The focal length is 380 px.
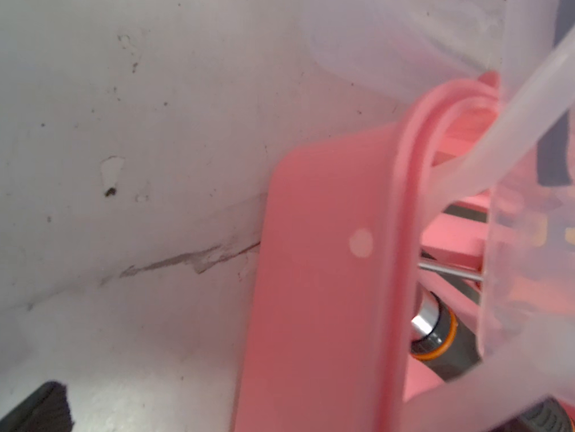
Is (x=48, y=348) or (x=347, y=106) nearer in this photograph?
(x=48, y=348)

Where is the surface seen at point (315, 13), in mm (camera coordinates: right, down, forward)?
(11, -74, 145)

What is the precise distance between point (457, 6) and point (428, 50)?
0.032 m

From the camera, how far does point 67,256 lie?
0.355 ft

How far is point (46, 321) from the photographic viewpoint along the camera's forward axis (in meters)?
0.107

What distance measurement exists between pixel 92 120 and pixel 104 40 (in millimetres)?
23

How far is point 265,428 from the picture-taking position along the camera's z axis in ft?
0.380

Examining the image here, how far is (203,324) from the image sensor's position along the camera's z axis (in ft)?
0.431

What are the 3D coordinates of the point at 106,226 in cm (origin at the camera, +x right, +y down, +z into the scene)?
(-5.5, 0.3, 11.3)

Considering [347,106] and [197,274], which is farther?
[347,106]

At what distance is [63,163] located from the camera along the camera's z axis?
0.347ft

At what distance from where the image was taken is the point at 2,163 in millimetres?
99

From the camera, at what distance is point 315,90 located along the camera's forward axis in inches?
5.82

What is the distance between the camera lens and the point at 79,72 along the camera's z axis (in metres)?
0.106

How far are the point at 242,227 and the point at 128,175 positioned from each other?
0.137 feet

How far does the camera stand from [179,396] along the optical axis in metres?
0.129

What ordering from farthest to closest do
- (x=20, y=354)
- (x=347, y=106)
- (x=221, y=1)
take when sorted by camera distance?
(x=347, y=106) > (x=221, y=1) > (x=20, y=354)

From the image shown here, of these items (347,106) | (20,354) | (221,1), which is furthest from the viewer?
(347,106)

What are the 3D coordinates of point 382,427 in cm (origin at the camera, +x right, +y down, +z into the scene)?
(1.8, 3.8, 7.9)

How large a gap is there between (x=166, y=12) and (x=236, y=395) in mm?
124

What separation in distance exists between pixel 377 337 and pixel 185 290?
2.78 inches

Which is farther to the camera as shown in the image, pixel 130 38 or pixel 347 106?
pixel 347 106

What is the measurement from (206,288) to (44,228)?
0.052 meters
